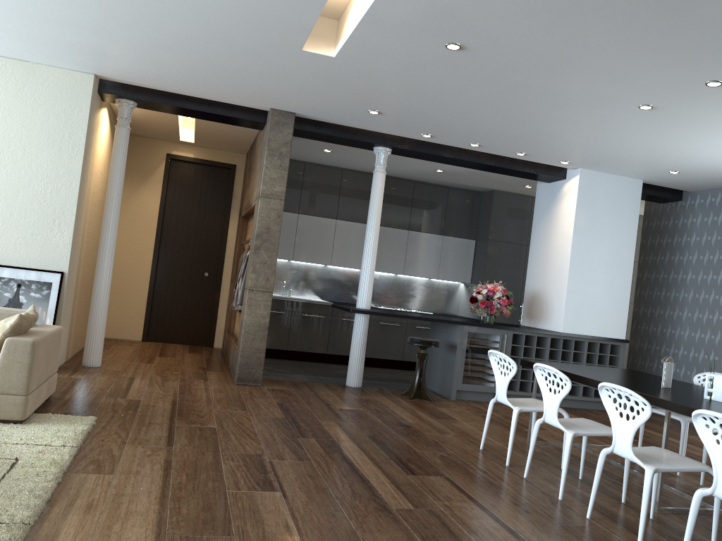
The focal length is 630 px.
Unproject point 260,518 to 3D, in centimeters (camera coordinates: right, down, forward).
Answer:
(-50, 123, 311)

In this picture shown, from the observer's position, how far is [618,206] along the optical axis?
26.0 ft

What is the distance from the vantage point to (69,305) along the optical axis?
6.53 meters

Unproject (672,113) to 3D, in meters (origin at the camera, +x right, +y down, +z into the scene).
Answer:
(2.67, -1.34, 5.36)

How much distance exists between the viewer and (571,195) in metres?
7.89

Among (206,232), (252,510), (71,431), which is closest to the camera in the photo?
(252,510)

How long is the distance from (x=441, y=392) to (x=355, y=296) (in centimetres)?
291

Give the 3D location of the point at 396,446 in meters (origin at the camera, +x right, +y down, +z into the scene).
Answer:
(0.28, 1.37, 4.85)

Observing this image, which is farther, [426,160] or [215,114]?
[426,160]

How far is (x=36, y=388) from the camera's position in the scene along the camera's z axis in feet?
14.5

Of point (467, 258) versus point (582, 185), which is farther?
point (467, 258)

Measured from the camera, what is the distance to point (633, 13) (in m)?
3.67

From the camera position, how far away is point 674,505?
165 inches

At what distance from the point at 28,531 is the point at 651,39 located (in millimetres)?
4365

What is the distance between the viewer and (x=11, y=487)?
3.06 metres

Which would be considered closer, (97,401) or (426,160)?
(97,401)

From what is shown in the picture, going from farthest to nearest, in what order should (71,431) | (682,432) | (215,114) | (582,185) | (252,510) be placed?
(582,185), (215,114), (682,432), (71,431), (252,510)

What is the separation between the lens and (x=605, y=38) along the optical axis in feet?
13.3

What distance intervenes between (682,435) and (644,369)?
4036mm

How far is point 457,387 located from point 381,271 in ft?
9.71

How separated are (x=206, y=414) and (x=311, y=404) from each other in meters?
1.23

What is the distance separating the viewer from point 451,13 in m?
3.96

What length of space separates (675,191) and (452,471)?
238 inches
